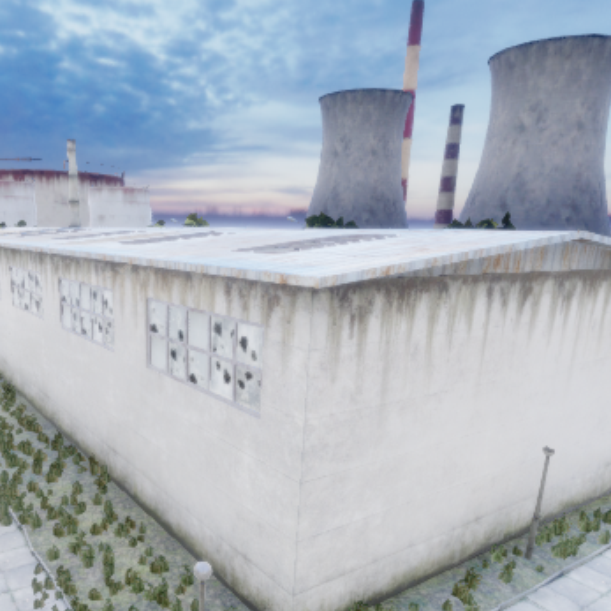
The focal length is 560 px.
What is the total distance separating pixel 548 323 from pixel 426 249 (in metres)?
5.24

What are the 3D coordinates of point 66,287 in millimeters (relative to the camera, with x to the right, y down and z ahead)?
(-17167, -1237, 38724)

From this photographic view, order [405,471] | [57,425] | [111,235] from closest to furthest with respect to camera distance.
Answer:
[405,471], [57,425], [111,235]

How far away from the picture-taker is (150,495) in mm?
16588

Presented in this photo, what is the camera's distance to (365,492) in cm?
1257

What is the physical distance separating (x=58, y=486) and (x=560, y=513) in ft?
55.9

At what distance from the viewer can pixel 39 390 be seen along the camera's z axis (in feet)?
83.3

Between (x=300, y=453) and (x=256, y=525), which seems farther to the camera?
(x=256, y=525)

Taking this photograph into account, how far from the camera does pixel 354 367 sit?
1177 centimetres

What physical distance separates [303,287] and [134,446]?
968 cm

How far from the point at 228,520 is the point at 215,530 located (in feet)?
2.59

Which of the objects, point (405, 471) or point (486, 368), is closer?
point (405, 471)

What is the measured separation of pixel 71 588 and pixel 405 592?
8545mm

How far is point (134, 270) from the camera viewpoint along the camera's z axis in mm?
16406

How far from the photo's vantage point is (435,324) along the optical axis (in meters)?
13.3

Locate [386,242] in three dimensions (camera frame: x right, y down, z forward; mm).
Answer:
(1955, -1506, 15605)

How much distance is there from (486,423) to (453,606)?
473 cm

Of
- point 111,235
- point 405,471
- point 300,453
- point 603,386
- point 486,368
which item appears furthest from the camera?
point 111,235

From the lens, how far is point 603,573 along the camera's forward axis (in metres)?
16.1

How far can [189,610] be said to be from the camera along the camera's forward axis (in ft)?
40.7

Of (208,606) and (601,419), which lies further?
(601,419)

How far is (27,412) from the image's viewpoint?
84.4 feet

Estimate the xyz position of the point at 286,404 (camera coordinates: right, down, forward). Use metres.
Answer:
(-0.44, 2.05, 11.41)
